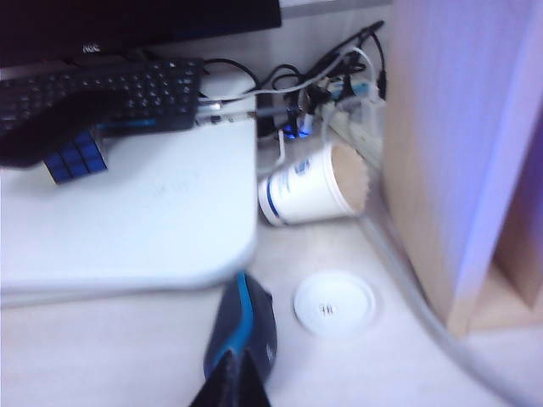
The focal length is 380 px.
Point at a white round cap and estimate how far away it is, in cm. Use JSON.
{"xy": [335, 303], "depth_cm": 33.9}
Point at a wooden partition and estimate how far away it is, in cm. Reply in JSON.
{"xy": [450, 144], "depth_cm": 26.1}
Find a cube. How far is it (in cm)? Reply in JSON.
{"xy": [79, 158], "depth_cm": 43.6}
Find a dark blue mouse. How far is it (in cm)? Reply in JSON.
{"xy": [242, 326], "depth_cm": 27.3}
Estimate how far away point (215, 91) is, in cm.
60.5
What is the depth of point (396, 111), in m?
0.368
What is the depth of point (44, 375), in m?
0.316
